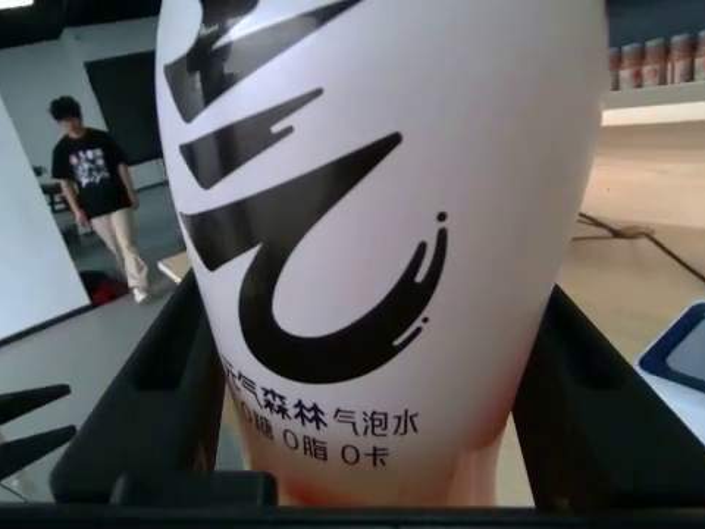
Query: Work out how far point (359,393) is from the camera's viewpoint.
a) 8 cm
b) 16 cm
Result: a
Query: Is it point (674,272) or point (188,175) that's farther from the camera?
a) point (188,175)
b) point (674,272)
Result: b
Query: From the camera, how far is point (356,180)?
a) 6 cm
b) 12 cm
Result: a
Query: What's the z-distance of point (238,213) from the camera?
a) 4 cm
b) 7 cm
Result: b
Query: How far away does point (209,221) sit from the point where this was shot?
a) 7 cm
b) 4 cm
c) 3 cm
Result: a
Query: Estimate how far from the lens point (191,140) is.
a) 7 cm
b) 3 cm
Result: a
